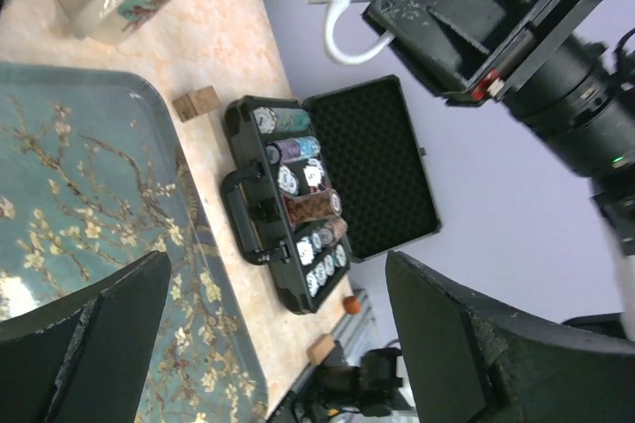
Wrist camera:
Prompt: If I slice the image with a vertical cut through the gripper, which piece, left or right, would not contain the mug @ (105, 19)?
Response: right

Prompt: If someone viewed this photo upside down, would the small wooden block @ (198, 101) look higher than the mug @ (105, 19) to them?
Response: yes

Prompt: Discarding the one that sits lower in the picture, which of the small wooden block @ (198, 101) or the mug @ (105, 19) is kept?
Response: the mug

